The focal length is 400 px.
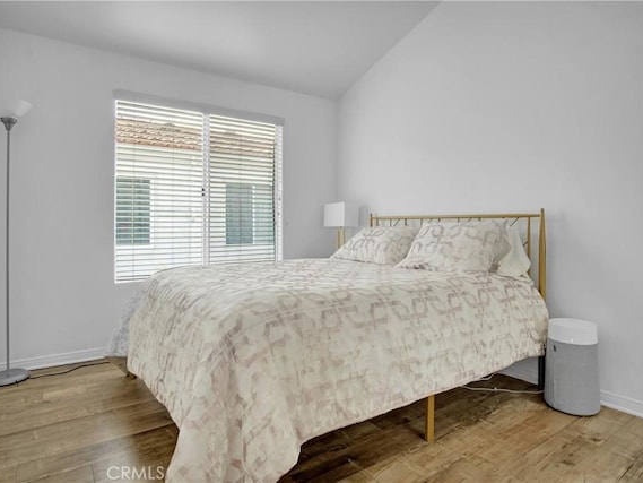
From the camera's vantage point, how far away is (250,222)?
3.93 m

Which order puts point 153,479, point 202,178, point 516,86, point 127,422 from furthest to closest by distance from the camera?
point 202,178 > point 516,86 > point 127,422 > point 153,479

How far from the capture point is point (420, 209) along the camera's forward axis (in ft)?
11.5

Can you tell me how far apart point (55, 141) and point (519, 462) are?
3.51m

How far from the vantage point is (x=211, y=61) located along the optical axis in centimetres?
343

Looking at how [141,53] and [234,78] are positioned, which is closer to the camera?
[141,53]

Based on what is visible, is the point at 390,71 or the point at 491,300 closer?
the point at 491,300

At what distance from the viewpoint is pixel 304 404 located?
1440mm

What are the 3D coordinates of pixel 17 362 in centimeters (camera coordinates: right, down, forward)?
(-217, 86, 276)

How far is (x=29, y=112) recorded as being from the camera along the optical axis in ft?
9.20

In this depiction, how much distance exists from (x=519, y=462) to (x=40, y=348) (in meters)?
3.14

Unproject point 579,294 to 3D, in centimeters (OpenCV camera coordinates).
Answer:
(161, 33, 252)

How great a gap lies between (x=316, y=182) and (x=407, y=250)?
5.32 feet

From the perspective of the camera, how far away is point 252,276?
7.23 feet

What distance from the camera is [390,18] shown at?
11.1 feet

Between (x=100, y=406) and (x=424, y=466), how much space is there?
1.77m

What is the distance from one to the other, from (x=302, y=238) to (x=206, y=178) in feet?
3.89

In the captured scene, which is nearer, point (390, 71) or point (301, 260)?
point (301, 260)

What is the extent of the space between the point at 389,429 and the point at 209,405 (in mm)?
1135

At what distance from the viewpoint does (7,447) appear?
1781 mm

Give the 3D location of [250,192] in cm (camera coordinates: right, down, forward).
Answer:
(-72, -49, 394)

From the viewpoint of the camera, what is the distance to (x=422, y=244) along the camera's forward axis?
2814 millimetres

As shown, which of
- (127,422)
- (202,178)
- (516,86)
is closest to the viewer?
(127,422)
